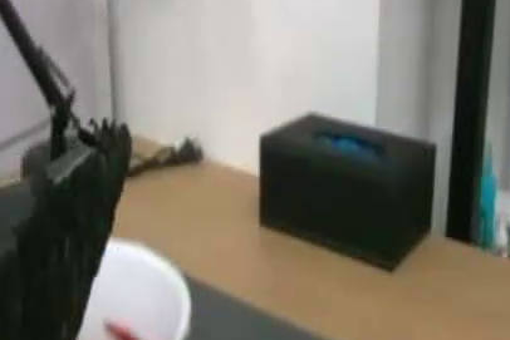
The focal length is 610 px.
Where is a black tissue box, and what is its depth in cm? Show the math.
Position in the image: (346, 188)
Endpoints: (260, 168), (430, 212)
Size in the image = √((430 - 260)² + (212 - 168)²) = 176 px
Real size ≈ 22.6 cm
Depth = focal length · real size / size in the image = 610 · 22.6 / 176 = 78.3 cm
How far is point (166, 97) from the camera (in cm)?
105.0
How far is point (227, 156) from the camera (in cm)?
99.9
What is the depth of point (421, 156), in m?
0.772
